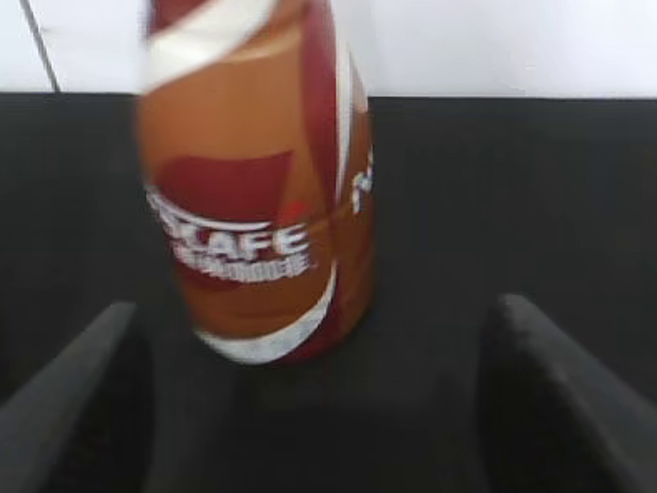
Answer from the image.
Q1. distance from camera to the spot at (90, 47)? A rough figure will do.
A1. 0.33 meters

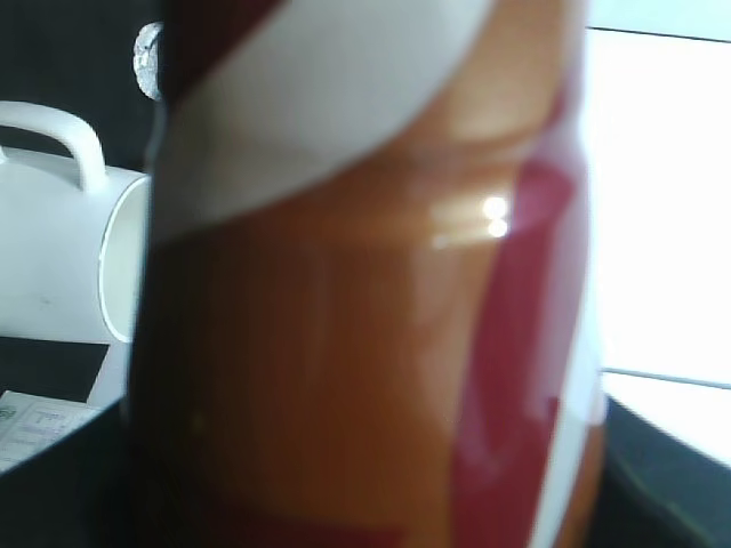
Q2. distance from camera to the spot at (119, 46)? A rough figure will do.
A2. 0.34 meters

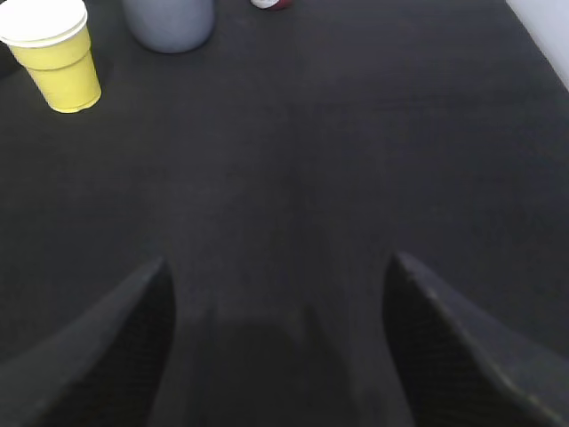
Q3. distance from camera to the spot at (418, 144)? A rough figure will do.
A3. 0.36 meters

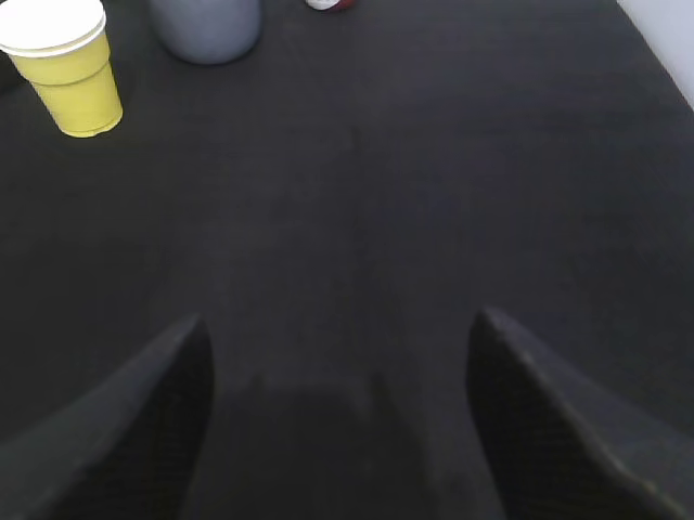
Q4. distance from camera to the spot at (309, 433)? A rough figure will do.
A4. 0.26 meters

